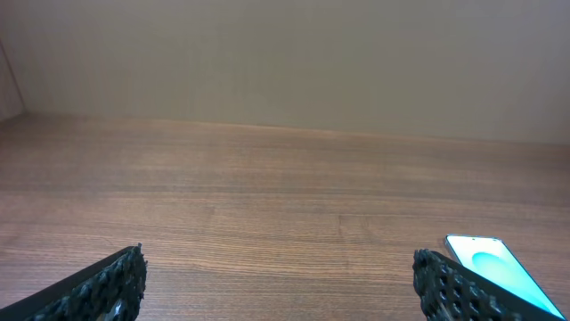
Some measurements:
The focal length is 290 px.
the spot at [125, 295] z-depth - 8.4 cm
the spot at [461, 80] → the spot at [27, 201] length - 75.0 cm
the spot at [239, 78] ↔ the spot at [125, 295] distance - 53.3 cm
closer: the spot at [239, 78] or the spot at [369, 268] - the spot at [369, 268]
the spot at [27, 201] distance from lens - 36.9 cm
